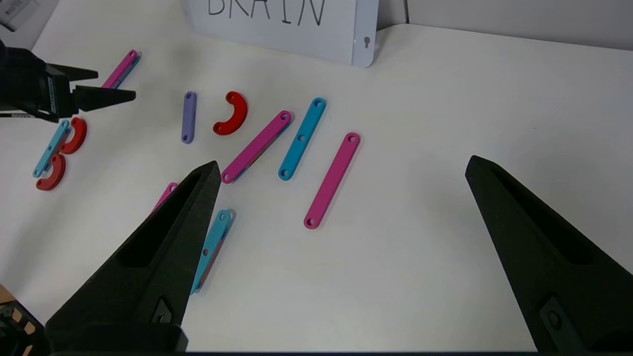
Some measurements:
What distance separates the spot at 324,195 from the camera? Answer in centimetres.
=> 38.9
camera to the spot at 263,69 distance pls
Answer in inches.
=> 18.9
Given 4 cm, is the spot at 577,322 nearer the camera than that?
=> Nope
